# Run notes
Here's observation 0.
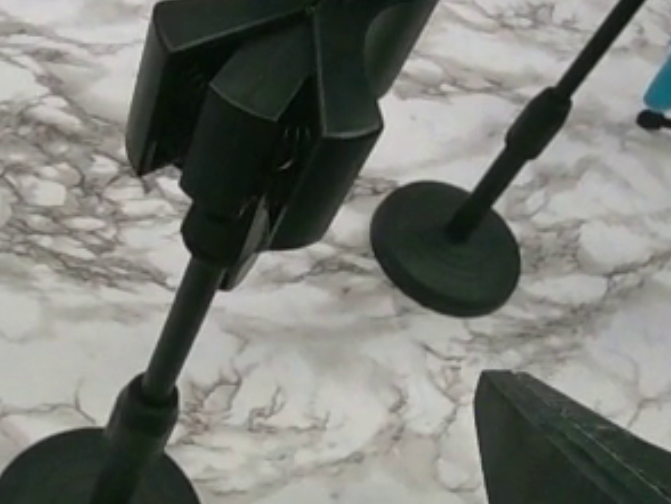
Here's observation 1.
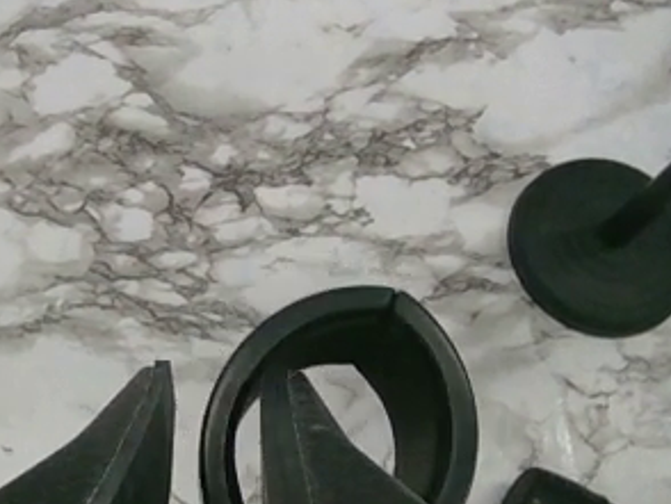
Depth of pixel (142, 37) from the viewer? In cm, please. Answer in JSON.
{"answer_cm": 54.6}
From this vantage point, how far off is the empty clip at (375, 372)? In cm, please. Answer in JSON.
{"answer_cm": 16.5}
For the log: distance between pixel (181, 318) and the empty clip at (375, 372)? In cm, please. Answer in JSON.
{"answer_cm": 32.9}
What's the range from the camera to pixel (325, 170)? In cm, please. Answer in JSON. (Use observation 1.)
{"answer_cm": 53.1}
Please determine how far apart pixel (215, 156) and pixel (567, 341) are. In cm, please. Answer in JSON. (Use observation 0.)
{"answer_cm": 48.4}
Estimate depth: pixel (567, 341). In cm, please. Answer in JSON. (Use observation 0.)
{"answer_cm": 62.8}
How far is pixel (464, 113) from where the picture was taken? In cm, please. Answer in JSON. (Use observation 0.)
{"answer_cm": 74.3}
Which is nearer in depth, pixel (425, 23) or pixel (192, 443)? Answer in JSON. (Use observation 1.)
{"answer": "pixel (192, 443)"}
